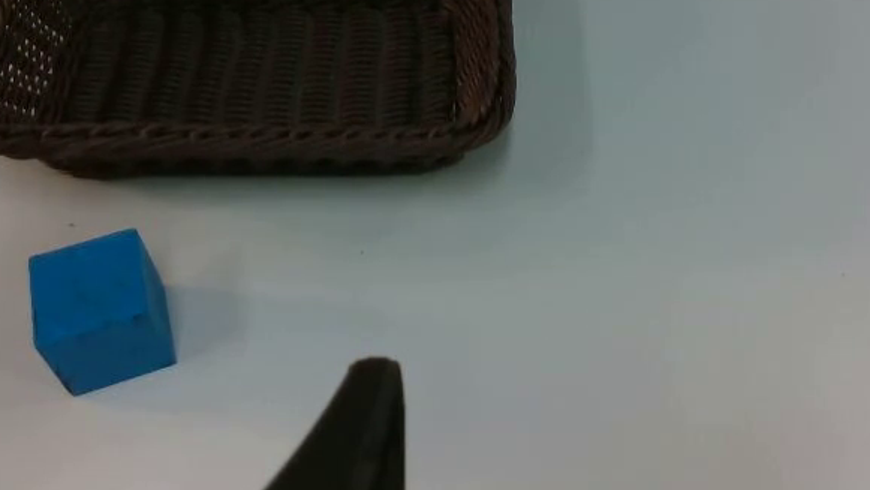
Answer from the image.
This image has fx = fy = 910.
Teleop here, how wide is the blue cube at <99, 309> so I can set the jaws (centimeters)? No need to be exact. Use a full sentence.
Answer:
The blue cube at <99, 309> is roughly 6 cm across.
